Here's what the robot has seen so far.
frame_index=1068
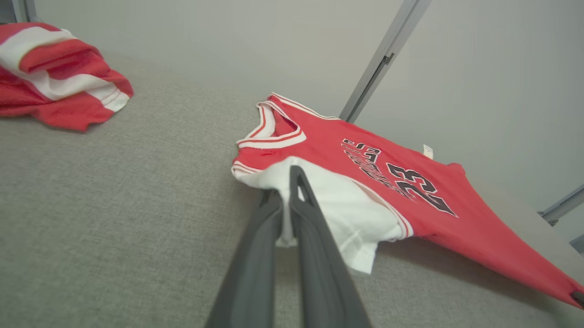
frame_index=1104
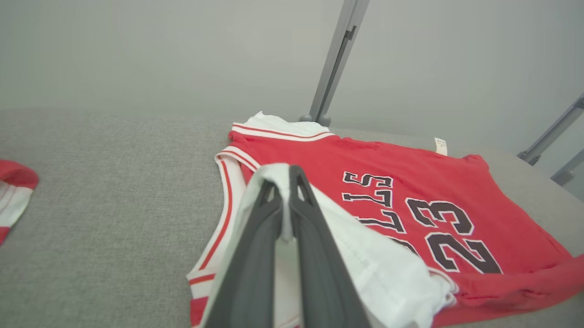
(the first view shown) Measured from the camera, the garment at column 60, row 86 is 8 in away.
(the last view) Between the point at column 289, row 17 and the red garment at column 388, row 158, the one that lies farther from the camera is the point at column 289, row 17.
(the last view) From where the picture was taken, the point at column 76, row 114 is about 12 in away.
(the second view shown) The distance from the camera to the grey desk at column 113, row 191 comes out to 8 in.
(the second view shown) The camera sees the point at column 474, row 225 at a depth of 10 in.
